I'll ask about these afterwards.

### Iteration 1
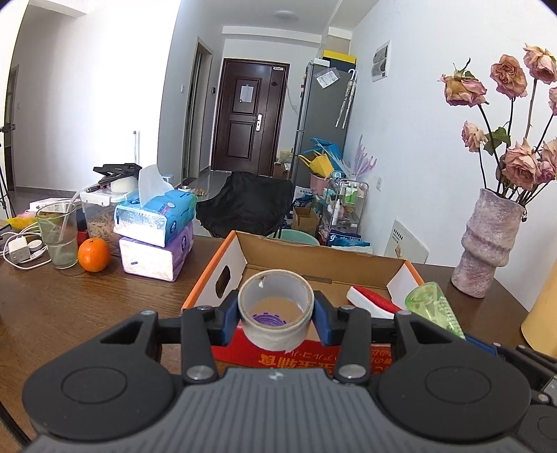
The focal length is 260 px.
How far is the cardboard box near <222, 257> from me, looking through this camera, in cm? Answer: 37.5cm
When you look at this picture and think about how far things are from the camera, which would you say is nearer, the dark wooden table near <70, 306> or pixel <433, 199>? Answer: the dark wooden table near <70, 306>
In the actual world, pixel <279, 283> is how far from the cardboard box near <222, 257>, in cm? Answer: 23.8cm
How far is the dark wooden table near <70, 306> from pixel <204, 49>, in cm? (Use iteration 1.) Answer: 382.8cm

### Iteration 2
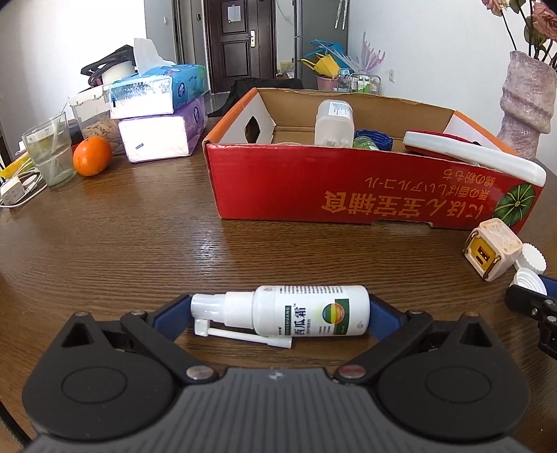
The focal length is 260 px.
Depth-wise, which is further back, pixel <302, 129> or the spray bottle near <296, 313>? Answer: pixel <302, 129>

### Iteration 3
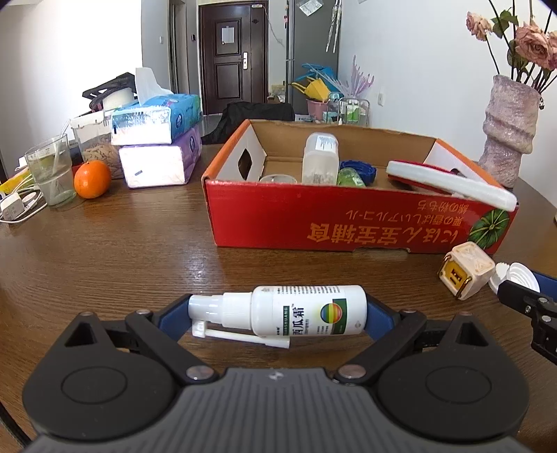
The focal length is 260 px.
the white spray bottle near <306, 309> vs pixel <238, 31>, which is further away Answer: pixel <238, 31>

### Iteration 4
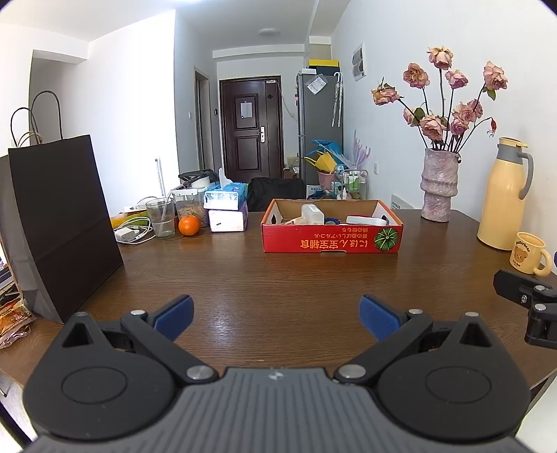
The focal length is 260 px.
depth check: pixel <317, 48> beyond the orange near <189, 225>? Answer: yes
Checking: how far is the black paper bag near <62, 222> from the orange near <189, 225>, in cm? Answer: 36.8cm
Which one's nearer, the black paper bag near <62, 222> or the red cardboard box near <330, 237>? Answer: the black paper bag
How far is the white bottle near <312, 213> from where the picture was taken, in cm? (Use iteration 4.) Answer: 66.1cm
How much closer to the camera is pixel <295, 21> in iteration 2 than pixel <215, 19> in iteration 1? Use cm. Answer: 79.6cm
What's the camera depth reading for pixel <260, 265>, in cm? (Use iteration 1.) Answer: 47.0cm
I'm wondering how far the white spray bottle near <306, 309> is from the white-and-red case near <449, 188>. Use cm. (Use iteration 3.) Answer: 21.1cm
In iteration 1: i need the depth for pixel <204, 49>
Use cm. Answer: 290.8cm
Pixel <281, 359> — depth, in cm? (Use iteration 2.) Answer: 13.1cm
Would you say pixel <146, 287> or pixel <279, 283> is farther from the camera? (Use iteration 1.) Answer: pixel <146, 287>
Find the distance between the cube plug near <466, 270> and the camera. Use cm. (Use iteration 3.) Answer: 17.4cm
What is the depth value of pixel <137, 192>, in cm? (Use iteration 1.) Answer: 40.9cm
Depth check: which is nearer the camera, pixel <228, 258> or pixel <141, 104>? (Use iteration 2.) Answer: pixel <228, 258>
